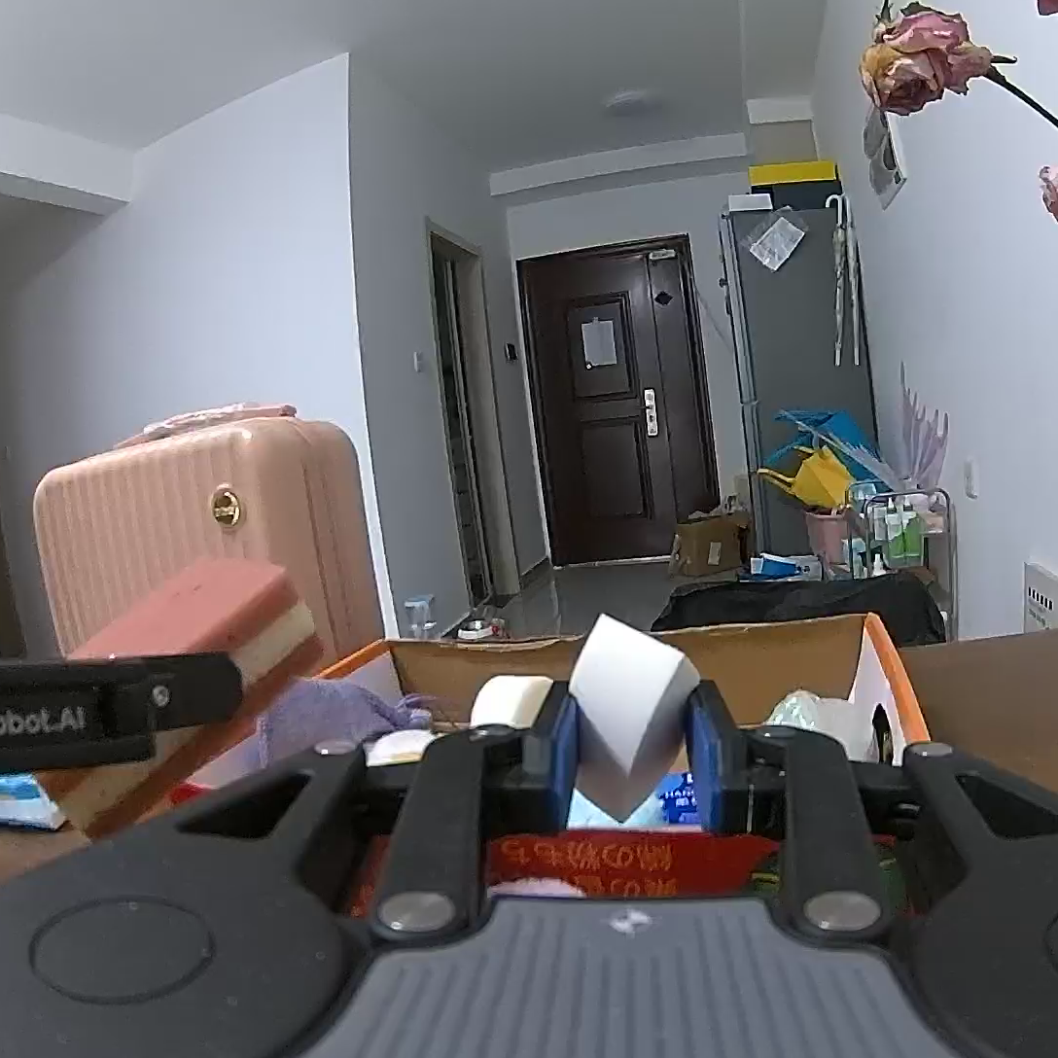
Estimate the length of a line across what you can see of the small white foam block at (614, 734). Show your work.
True size ≈ 3.2 cm
Opposite edges: (586, 796), (658, 640)
Size in pixels = sqrt((658 - 586)^2 + (796 - 640)^2) = 172 px
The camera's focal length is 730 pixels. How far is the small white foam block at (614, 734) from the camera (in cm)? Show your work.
Depth = focal length * true size / size in pixels = 730 * 3.2 / 172 = 13.6 cm
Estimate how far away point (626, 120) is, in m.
3.67
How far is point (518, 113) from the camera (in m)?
3.40
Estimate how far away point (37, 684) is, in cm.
9.8
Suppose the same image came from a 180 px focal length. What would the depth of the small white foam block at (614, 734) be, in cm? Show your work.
Depth = focal length * true size / size in pixels = 180 * 3.2 / 172 = 3.3 cm
